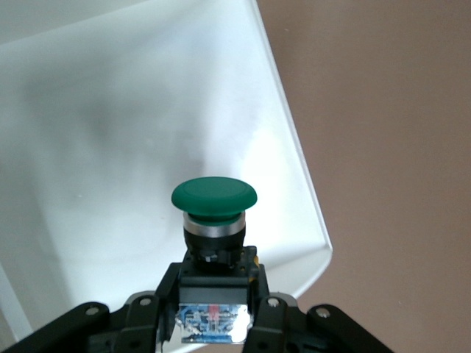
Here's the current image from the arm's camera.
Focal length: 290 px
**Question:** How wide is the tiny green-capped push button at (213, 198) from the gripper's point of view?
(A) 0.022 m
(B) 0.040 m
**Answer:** B

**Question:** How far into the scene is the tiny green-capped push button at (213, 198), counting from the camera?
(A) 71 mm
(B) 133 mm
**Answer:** B

